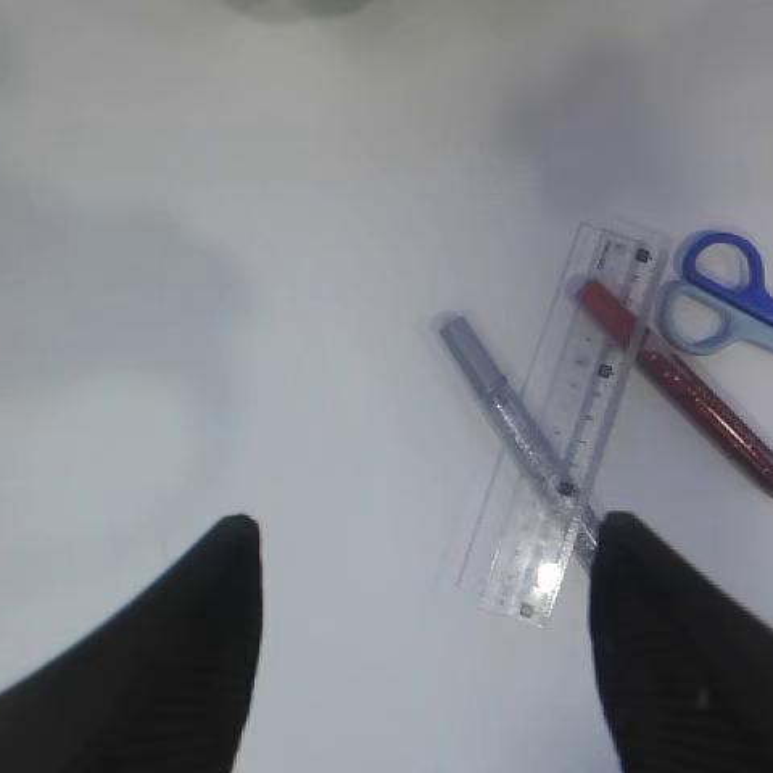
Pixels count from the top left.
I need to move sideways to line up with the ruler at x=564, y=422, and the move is 59 mm to the right.
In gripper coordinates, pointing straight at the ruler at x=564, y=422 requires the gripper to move down.
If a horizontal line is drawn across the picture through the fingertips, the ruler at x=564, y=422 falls above it.
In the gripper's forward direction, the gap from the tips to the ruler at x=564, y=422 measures 196 mm.
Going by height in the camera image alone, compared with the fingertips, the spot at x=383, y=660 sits lower.
